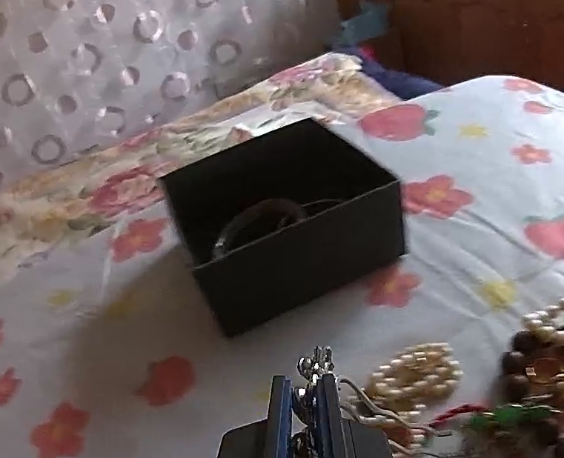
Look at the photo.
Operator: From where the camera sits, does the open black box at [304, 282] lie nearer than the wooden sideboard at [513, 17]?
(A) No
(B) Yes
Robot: (B)
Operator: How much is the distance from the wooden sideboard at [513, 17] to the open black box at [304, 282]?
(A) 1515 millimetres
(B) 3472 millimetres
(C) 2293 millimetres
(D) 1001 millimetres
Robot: (A)
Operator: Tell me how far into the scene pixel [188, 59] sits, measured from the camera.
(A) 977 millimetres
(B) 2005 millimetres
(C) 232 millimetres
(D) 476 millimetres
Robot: (B)
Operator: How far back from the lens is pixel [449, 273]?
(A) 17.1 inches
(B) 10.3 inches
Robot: (B)
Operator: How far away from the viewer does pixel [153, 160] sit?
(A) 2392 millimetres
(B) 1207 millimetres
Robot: (B)
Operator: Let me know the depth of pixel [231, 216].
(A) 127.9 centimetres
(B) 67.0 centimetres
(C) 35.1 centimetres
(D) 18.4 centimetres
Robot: (C)
